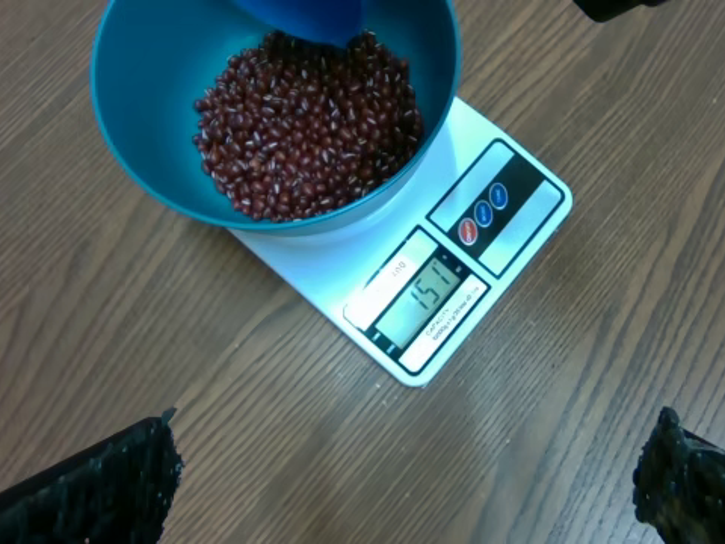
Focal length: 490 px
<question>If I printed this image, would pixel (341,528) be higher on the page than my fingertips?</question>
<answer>No.</answer>
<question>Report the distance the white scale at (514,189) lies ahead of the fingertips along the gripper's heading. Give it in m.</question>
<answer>Moving straight along its axis, the tool tip reaches the level of the white scale at (514,189) after 0.214 meters.</answer>
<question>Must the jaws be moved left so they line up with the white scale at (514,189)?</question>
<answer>No</answer>
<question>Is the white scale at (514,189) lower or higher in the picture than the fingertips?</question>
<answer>In the picture, the white scale at (514,189) appears higher than the fingertips.</answer>
